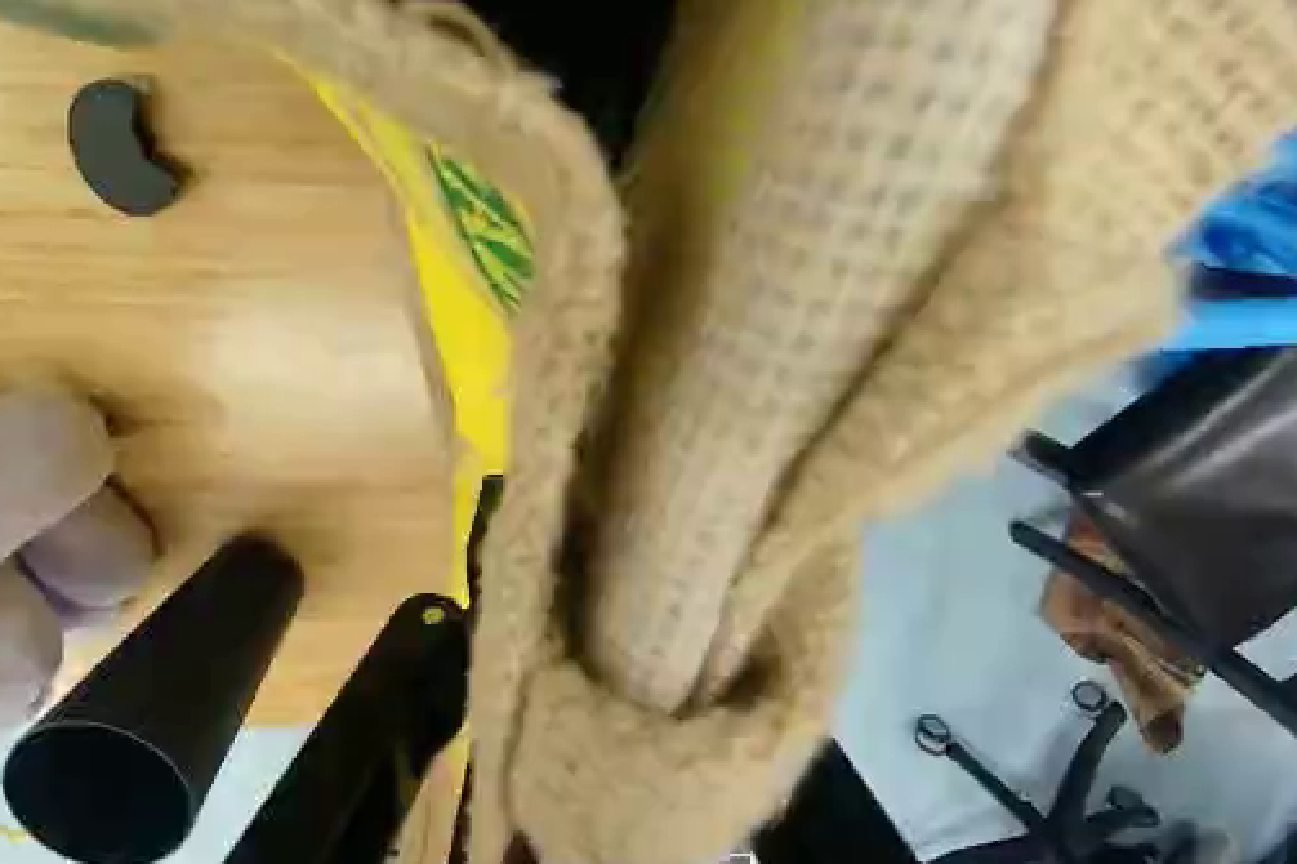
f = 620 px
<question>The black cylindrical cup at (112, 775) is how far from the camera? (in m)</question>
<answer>0.319 m.</answer>
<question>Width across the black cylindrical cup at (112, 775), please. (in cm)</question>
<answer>7.8 cm.</answer>
